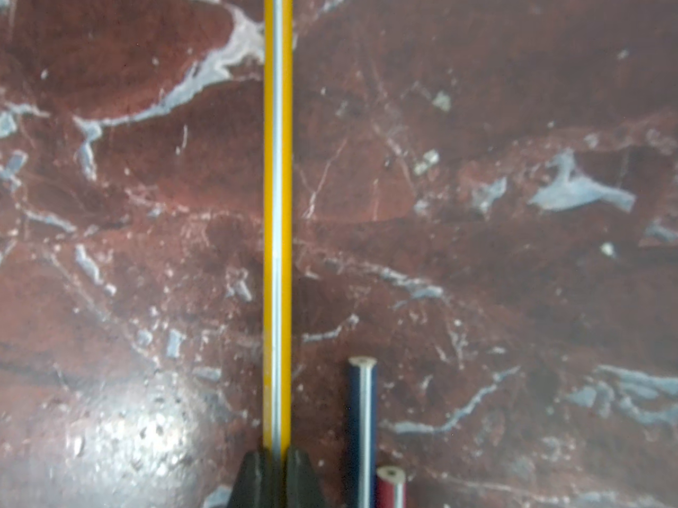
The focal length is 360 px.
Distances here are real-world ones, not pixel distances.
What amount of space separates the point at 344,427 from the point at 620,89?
110 mm

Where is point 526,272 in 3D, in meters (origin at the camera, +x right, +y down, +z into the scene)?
(0.048, 0.005, 0.106)

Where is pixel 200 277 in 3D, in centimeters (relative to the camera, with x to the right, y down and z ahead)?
(-3.8, 0.6, 9.2)

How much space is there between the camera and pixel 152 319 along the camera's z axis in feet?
0.296

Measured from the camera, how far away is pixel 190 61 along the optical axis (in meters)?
0.091

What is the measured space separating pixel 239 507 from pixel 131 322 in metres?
0.052

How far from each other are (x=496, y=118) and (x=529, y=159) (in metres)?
0.013

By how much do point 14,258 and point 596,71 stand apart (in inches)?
6.38

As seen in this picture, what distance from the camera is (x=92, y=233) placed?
8.7 cm

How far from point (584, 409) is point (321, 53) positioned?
11.3 cm

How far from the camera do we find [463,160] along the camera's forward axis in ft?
0.337

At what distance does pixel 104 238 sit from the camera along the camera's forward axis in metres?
0.088

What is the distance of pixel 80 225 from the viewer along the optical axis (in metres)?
0.087

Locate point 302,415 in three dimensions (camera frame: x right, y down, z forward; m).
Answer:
(-0.011, 0.042, 0.097)

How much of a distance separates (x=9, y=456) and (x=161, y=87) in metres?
0.106

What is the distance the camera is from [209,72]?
0.301 feet

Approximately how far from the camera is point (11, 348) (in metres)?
0.084

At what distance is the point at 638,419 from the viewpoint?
0.111 meters
